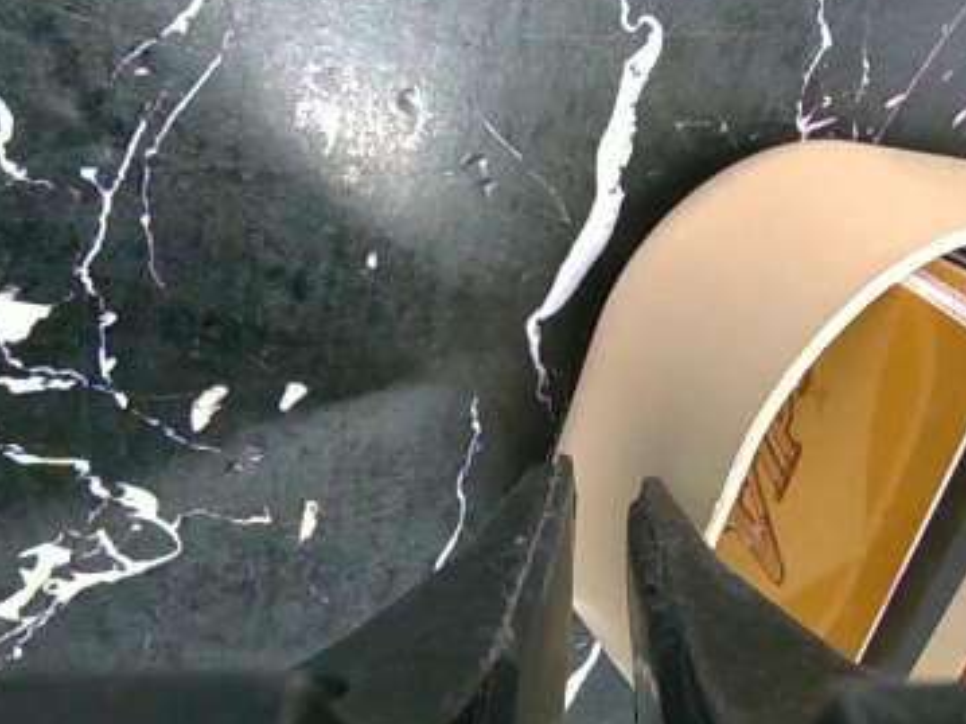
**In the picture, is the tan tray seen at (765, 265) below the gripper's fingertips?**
No.

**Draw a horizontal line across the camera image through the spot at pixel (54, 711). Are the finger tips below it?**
No.

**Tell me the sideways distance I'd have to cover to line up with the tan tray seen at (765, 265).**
2 cm right, approximately.

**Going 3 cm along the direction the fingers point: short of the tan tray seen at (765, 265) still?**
no

